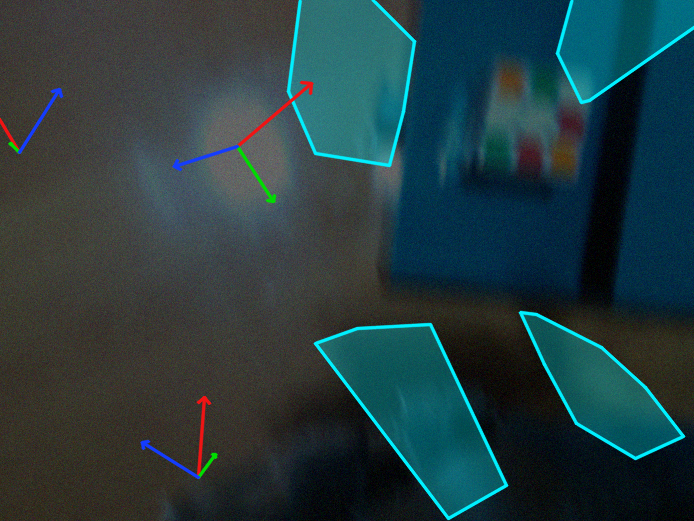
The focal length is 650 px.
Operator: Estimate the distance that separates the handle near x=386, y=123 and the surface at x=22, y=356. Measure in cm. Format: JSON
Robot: {"estimate_cm": 25.8}
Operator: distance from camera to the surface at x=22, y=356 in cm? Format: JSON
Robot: {"estimate_cm": 38.9}
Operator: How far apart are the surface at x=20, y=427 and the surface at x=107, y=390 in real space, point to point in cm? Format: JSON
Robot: {"estimate_cm": 5.5}
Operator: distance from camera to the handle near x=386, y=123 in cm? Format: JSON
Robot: {"estimate_cm": 38.5}
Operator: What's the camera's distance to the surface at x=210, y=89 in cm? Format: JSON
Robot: {"estimate_cm": 40.0}
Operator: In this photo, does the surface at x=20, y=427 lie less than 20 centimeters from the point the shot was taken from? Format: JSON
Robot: {"estimate": false}
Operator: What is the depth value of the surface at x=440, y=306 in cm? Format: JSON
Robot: {"estimate_cm": 41.3}
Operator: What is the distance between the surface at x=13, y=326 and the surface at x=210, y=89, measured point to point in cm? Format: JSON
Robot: {"estimate_cm": 18.6}
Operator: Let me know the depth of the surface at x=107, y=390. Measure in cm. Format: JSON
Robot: {"estimate_cm": 39.4}
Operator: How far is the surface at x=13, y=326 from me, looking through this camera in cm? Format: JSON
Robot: {"estimate_cm": 38.9}
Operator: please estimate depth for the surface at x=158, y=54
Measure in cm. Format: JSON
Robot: {"estimate_cm": 39.7}
